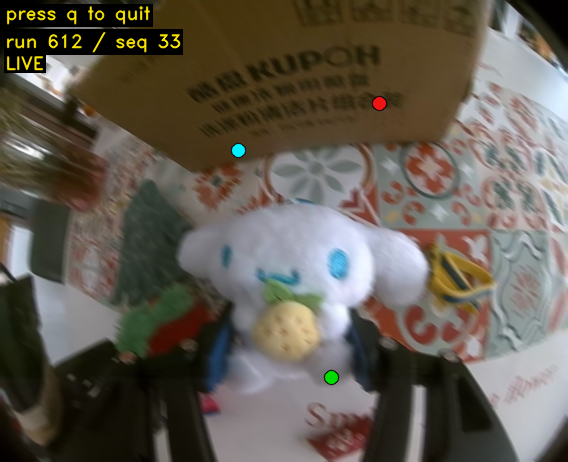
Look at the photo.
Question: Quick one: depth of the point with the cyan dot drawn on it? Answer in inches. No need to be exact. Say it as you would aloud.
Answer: Six inches

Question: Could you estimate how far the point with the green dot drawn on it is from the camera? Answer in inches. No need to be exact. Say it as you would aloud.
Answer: Three inches

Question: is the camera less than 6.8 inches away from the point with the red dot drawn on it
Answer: Yes

